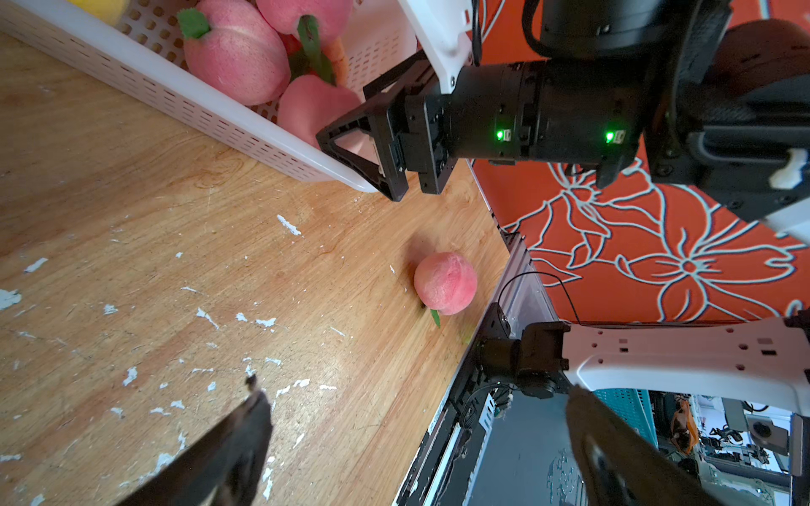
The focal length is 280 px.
### Lateral offset, tool tip to the leaf near (435, 317) (inches)?
1.4 inches right

### Would the gripper still be short of the leaf near (435, 317) after advancing 20 inches in the direction it points? Answer yes or no.
no

